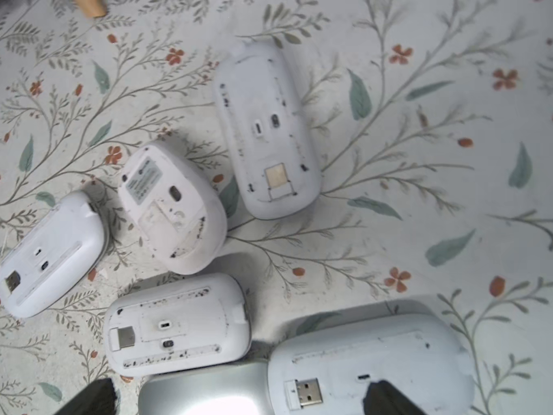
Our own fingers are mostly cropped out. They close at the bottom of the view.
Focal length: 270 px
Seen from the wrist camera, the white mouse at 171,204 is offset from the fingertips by 48 millimeters to the left.
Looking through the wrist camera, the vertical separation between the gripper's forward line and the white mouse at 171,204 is 26 millimeters up.
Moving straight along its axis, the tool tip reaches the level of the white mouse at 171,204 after 108 millimeters.
